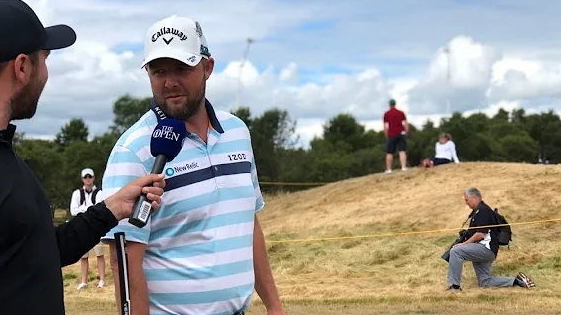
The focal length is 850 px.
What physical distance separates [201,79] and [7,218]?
1.45 meters

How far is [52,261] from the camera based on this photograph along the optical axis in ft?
8.61

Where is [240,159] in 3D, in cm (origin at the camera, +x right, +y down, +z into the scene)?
(-18, 1, 381)

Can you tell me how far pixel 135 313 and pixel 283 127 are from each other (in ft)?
238

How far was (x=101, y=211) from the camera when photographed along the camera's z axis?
3180mm

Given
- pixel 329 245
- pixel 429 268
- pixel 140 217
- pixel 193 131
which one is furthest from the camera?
pixel 329 245

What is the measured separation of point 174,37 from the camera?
357 centimetres

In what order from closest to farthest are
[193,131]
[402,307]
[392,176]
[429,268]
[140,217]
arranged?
1. [140,217]
2. [193,131]
3. [402,307]
4. [429,268]
5. [392,176]

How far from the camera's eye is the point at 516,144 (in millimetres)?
76237

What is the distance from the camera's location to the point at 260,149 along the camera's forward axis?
226 feet

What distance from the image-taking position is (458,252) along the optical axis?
14643 millimetres

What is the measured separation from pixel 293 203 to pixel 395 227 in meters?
6.41

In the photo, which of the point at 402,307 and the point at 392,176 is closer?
the point at 402,307

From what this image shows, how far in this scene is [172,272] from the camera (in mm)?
3480

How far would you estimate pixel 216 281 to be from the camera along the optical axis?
354 centimetres

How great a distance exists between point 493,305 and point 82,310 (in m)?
6.77

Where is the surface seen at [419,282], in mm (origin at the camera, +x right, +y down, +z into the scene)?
(2631, 2376, 16022)

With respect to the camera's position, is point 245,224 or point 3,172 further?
point 245,224

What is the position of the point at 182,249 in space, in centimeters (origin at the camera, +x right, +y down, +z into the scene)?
(-40, 38, 349)

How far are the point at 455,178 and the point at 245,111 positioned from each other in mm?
51821

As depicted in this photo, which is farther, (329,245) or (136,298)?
(329,245)

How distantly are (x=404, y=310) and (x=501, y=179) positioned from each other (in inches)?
392

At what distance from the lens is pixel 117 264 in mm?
3367
